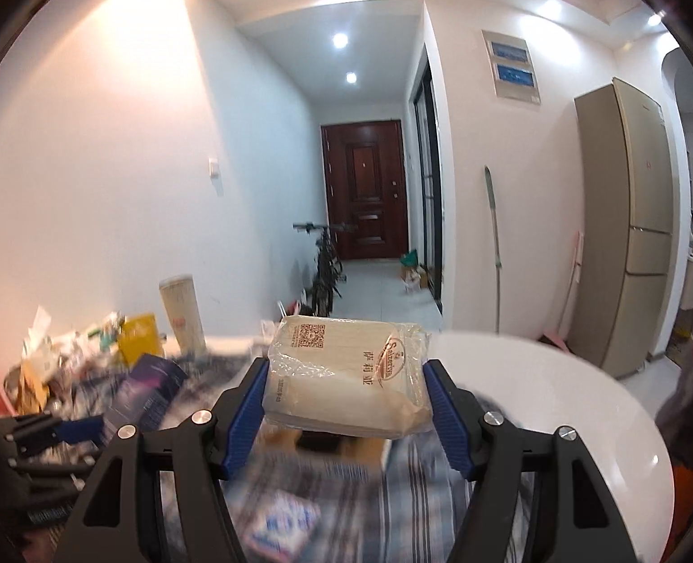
distance point [544, 329] to point [443, 334] (feet): 4.8
distance point [519, 170] to point [405, 404] (feet): 5.5
distance point [375, 132] to point [525, 158] (feet): 9.7
point [443, 334] distance to camera (feet): 1.9
measured depth of point [519, 170] (feet): 4.2
closer to camera (point [405, 404] vs point [544, 329]): point [405, 404]
point [232, 170] depth value (feet): 4.8
